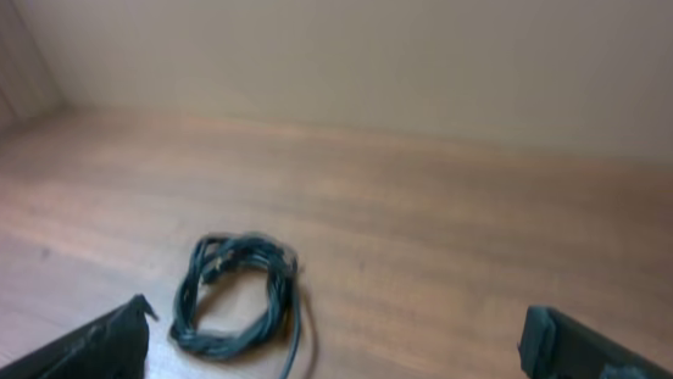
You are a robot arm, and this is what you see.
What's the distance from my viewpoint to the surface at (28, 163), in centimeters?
72.1cm or so.
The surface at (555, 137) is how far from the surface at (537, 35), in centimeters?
I'd say 15.0cm.
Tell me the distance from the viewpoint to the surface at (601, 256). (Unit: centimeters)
Maybe 41.3cm.
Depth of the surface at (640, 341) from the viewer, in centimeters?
Approximately 33.5cm.
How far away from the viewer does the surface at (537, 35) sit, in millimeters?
The depth is 499mm.
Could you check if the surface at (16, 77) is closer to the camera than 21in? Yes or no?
no
